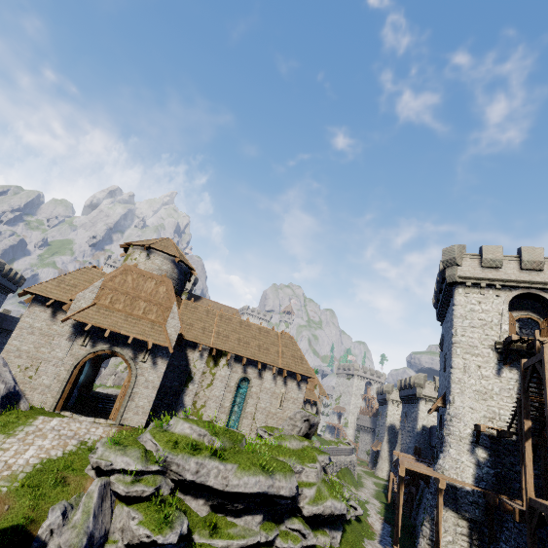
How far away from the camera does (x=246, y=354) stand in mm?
24783

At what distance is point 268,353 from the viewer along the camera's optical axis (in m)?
25.9

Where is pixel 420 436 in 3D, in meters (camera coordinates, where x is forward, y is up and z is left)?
(43.46, -23.13, -20.85)

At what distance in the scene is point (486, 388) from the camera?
21.3m

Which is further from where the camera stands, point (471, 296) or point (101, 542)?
point (471, 296)

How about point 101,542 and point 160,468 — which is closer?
point 101,542

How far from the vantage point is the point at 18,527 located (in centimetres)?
1025

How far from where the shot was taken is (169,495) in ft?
42.7

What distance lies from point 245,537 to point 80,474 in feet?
25.4

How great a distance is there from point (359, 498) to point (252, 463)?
940 inches

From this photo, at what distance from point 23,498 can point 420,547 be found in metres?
20.8

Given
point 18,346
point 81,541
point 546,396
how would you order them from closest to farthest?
point 81,541, point 546,396, point 18,346

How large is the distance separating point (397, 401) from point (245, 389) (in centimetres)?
5043

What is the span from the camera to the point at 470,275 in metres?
24.4

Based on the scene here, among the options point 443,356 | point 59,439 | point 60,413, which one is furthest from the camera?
point 443,356

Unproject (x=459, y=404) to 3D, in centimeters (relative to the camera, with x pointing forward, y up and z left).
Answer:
(2119, -907, -1287)

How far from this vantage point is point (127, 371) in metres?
56.5

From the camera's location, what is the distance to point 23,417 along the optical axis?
50.0ft

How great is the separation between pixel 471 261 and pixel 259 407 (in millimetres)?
20620

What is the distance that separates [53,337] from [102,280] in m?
5.24

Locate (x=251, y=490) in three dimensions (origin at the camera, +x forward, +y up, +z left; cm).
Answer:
(1404, -983, 100)

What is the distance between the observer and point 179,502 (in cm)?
1343

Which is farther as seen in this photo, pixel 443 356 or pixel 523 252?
pixel 443 356
